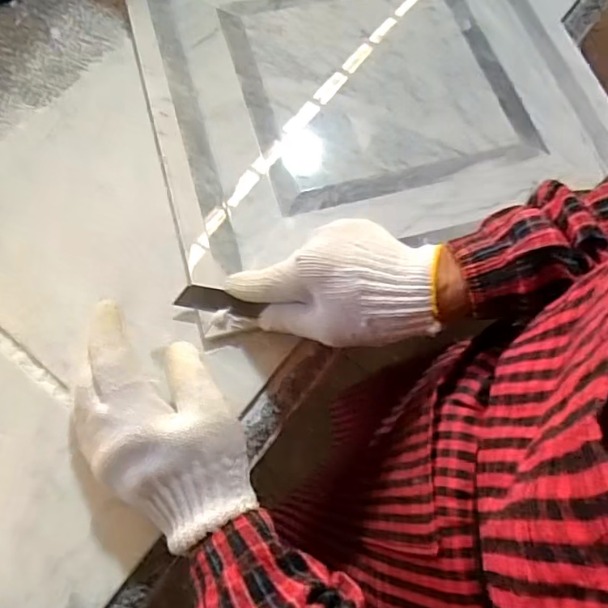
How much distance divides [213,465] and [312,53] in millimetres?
378

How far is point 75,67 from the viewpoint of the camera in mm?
501

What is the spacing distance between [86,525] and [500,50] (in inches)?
20.58

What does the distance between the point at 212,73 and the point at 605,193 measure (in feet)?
1.079

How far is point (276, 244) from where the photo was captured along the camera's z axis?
16.78 inches

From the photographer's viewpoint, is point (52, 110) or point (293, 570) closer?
point (293, 570)

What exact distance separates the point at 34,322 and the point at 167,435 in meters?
0.166

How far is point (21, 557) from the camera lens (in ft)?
1.137

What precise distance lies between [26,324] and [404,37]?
410 millimetres

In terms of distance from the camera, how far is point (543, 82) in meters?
0.506

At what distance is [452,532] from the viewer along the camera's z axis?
320mm

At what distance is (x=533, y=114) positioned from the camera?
49.2 cm

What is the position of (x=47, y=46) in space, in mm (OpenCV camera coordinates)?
(-249, -250, 510)

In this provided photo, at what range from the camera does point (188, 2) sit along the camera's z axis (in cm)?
51.4

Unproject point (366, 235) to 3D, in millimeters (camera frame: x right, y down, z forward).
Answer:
(40, -45, 359)

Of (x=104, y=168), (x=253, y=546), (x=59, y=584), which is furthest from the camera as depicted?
(x=104, y=168)

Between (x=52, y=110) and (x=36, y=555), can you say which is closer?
(x=36, y=555)

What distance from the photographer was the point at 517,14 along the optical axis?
53.4 centimetres

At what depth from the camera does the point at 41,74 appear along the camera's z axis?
1.631 feet

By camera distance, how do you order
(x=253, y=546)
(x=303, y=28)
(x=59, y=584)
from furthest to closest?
(x=303, y=28)
(x=59, y=584)
(x=253, y=546)

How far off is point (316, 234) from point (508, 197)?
7.52 inches

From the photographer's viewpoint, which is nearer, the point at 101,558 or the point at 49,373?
the point at 101,558

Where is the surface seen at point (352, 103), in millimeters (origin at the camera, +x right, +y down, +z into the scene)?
(42, -175, 474)
